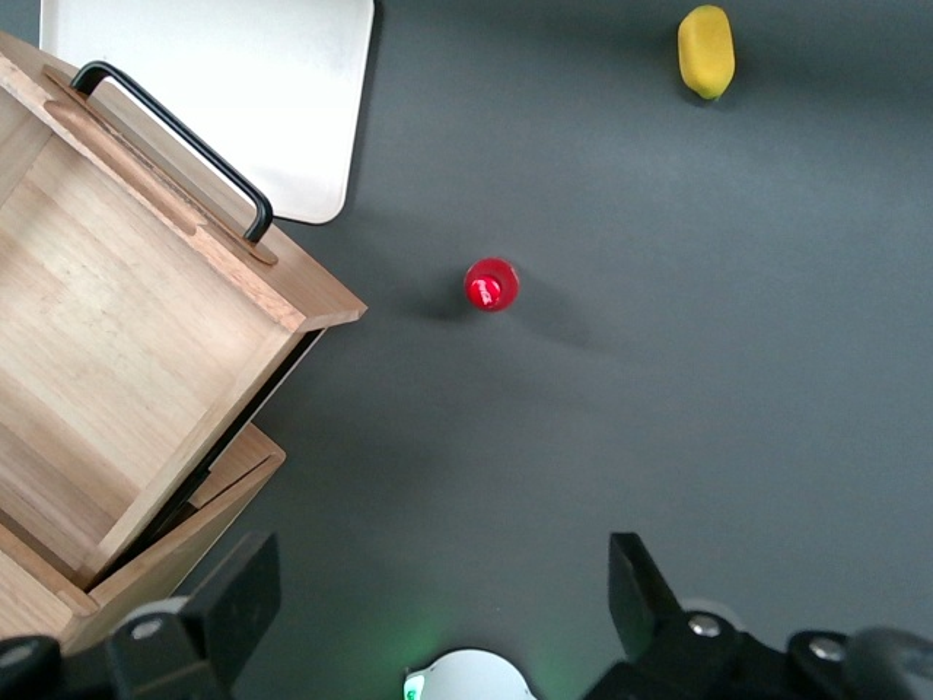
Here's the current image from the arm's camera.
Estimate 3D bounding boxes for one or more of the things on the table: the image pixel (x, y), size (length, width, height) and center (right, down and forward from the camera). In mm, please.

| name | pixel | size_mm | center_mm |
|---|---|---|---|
| red cup | [492, 285] | [47, 40, 187] | [29, -70, 556] |

